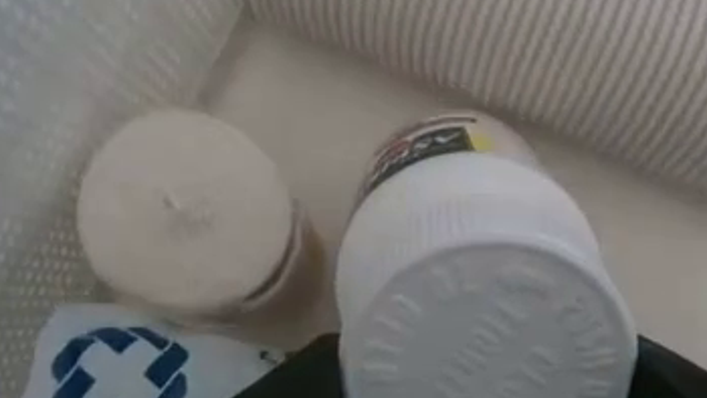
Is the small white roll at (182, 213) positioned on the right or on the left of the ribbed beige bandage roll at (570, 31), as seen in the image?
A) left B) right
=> A
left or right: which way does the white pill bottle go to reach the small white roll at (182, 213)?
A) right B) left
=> B
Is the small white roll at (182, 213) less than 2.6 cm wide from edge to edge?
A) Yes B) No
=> B
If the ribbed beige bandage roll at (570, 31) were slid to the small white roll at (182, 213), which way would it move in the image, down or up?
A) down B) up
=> A
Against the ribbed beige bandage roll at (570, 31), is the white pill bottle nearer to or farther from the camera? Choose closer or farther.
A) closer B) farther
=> A
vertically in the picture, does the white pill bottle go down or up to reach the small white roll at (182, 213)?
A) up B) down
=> A
